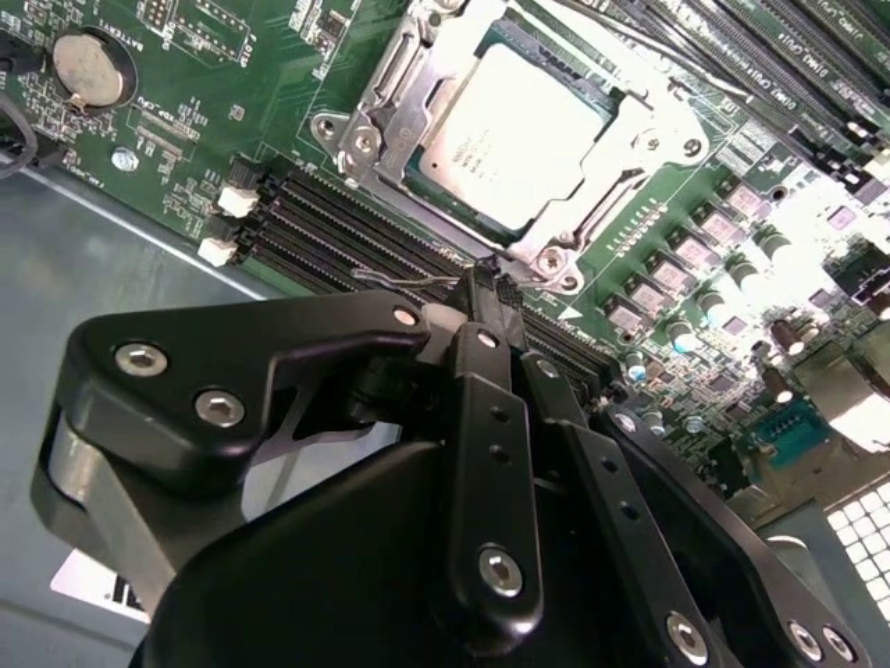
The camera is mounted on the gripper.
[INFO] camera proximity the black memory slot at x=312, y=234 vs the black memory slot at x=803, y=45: black memory slot at x=803, y=45
